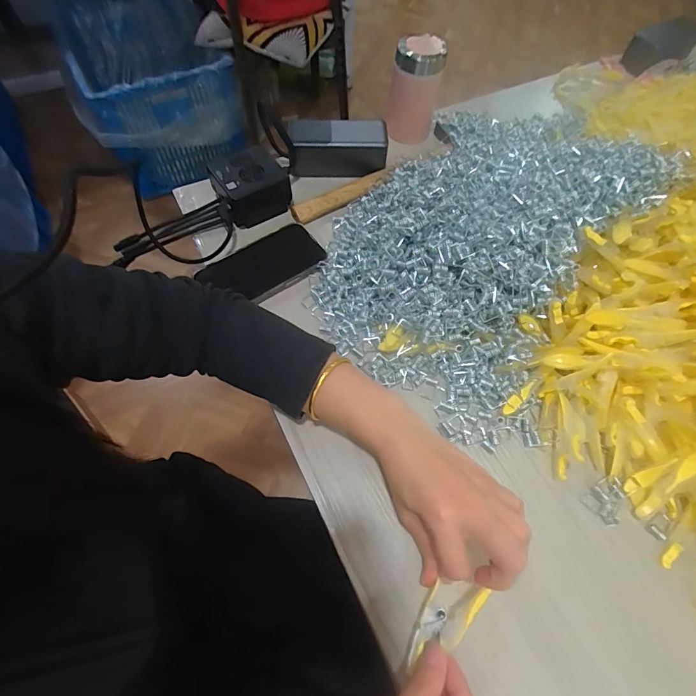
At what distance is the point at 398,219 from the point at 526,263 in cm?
13.9

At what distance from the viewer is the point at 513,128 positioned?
59.0 cm

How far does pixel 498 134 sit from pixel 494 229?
10.71 inches

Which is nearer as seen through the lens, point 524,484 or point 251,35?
point 524,484

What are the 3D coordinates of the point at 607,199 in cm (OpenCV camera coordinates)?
(26.7, -15.2, 40.6)

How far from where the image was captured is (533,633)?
32.4 cm

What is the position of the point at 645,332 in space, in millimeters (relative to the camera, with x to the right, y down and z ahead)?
(267, -14, 354)

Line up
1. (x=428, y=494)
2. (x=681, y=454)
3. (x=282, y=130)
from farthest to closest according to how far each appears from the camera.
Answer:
1. (x=282, y=130)
2. (x=681, y=454)
3. (x=428, y=494)

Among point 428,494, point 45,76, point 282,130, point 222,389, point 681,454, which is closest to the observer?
point 428,494

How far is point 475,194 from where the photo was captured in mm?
406

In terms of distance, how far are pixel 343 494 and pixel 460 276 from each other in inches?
9.18

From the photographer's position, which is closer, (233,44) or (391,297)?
(391,297)

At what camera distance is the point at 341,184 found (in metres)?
0.516

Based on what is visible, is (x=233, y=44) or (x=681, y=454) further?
(x=233, y=44)

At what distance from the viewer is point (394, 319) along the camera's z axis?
407 millimetres

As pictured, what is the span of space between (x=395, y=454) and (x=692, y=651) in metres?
0.280

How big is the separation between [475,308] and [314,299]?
6.76 inches

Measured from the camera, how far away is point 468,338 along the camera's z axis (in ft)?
1.315

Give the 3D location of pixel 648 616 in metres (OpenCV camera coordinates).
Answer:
(0.247, 0.220, 0.324)

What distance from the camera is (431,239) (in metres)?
0.405

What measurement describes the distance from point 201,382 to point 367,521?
936 mm

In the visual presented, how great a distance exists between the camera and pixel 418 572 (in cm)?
32.4

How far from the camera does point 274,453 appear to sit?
1077 mm
